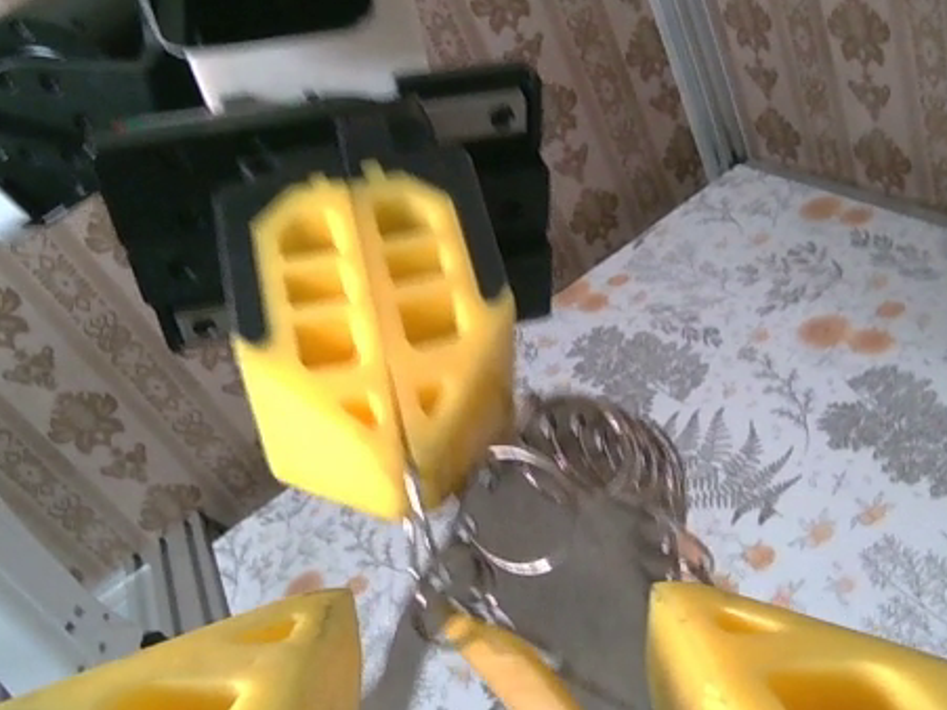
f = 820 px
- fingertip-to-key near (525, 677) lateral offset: Right: 0.5 centimeters
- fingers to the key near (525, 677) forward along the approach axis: 3.0 centimeters
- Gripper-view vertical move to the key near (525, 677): Down
